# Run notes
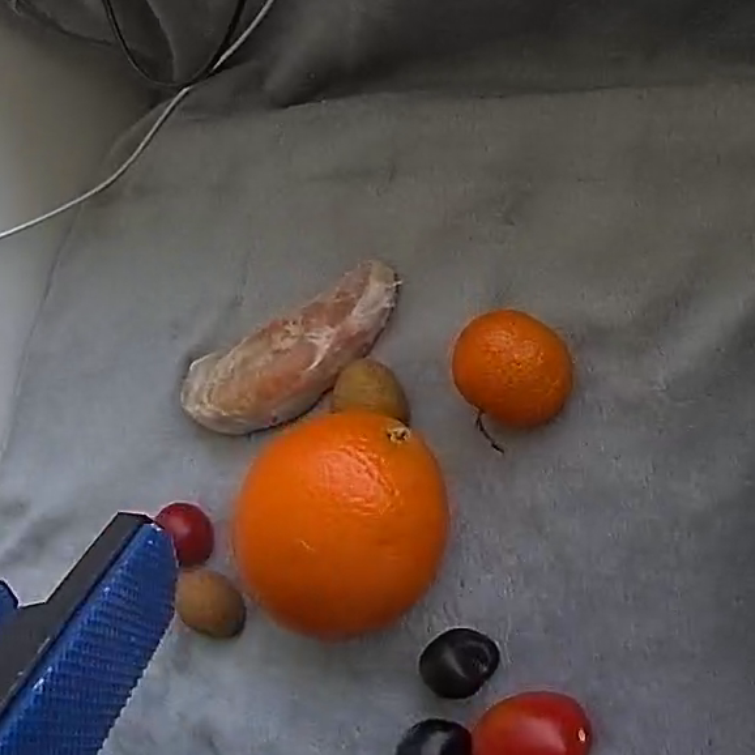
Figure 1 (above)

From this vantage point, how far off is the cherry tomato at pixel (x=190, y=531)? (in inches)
11.3 in.
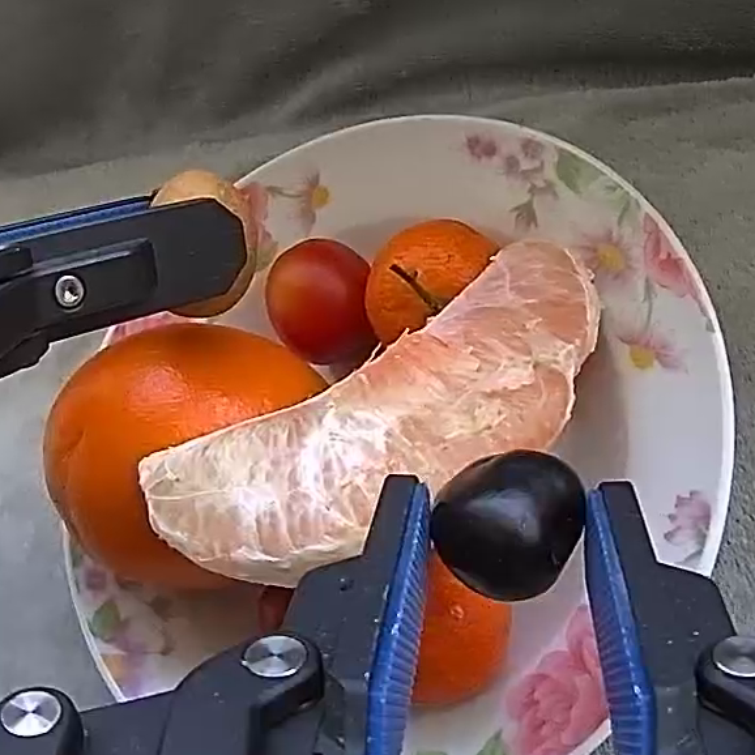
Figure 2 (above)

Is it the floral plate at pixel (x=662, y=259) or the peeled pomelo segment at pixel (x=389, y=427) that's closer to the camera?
The peeled pomelo segment.
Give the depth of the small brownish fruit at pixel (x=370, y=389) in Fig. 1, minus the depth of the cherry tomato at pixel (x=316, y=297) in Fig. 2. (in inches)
2.4 in.
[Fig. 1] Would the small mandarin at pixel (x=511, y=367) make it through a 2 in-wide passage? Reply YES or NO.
YES.
